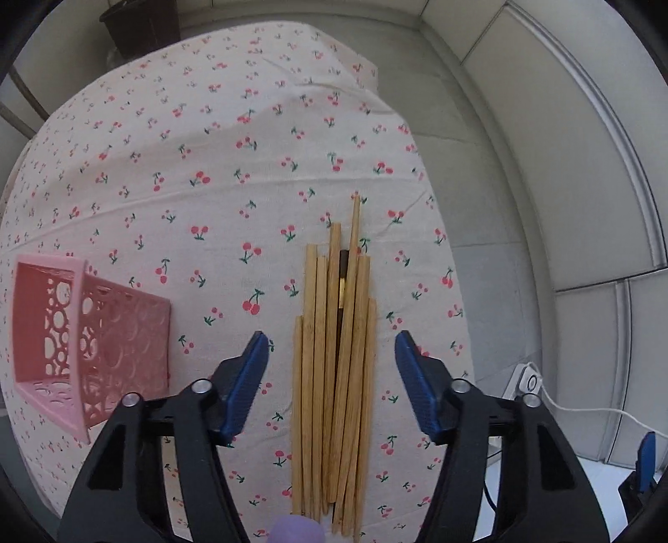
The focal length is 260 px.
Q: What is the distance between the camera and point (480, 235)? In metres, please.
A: 0.519 metres
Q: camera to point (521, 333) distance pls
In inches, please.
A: 19.6 inches
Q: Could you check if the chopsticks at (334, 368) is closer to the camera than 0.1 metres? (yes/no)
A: No
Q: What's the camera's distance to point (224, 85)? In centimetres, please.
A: 18.5 centimetres
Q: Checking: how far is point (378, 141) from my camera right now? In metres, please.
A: 0.208 metres
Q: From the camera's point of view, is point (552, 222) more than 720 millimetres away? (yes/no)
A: No
